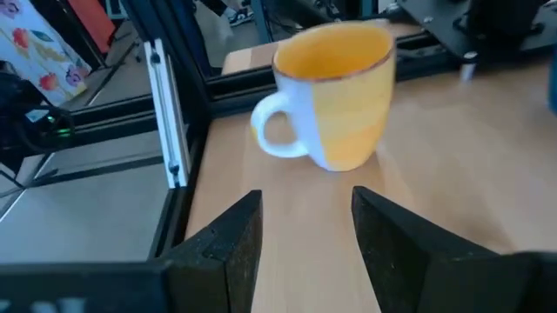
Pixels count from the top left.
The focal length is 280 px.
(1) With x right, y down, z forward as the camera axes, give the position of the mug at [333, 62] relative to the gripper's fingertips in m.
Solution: (0.036, -0.098, 0.126)
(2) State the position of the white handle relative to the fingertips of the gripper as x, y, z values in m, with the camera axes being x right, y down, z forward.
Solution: (-0.014, -0.056, 0.097)
